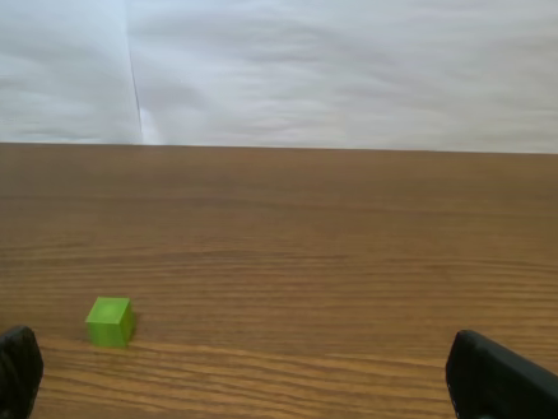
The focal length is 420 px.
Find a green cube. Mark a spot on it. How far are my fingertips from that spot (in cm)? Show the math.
Where the fingertips would meet: pixel (242, 351), depth ~ 9.9 cm
Green cube: pixel (111, 320), depth ~ 30.6 cm
Ahead = object depth - fingertip depth = 30.6 - 9.9 = 20.7 cm
Right of the fingertips ~ -9.6 cm
Down from the fingertips ~ 4.1 cm
Total distance = sqrt(ahead**2 + right**2 + down**2) = sqrt(20.7**2 + (-9.6)**2 + 4.1**2) = 23.2 cm
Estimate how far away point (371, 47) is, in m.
0.538
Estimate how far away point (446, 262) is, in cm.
39.2
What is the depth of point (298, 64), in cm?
56.1
